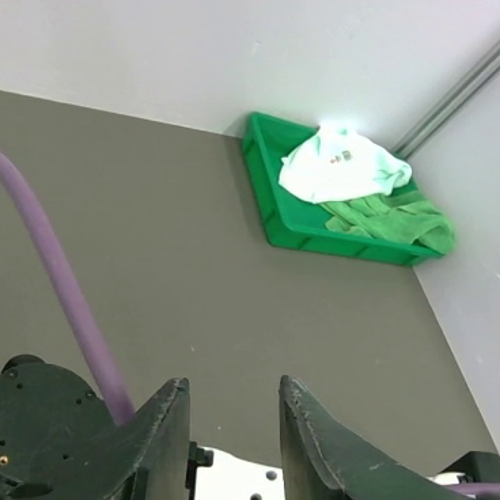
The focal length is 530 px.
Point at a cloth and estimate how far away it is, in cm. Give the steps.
Position in the image: (338, 165)
Edge pixels: (339, 126), (347, 199)
Span in the image = √((347 − 339)² + (199 − 126)²) = 73 px
True span ≈ 13.5 cm
Depth = focal length × true span / span in the image = 530 × 13.5 / 73 = 98.0 cm
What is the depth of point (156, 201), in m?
0.768
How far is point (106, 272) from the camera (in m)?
0.667
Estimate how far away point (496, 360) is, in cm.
93.2
